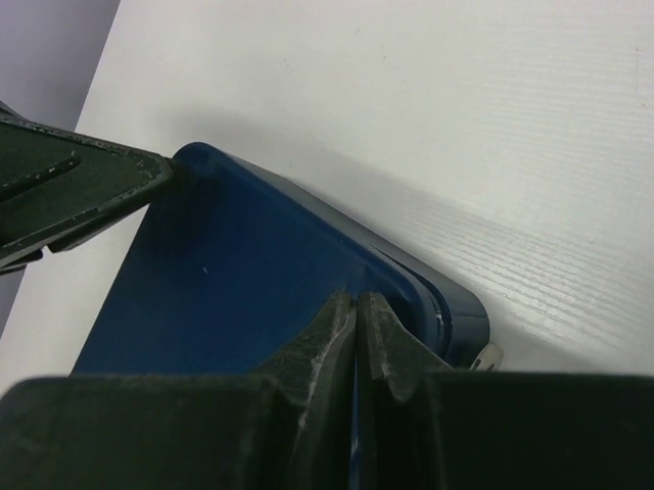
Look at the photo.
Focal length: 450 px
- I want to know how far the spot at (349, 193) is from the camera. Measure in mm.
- Looks like 255 mm.
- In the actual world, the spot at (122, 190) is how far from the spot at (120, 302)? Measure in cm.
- About 8.6 cm.
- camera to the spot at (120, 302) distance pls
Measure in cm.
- Estimated at 25.2 cm.
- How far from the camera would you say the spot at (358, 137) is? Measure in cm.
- Somewhere near 25.8 cm.
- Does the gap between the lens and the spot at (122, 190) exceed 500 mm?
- Nope.
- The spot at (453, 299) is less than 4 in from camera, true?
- Nope.
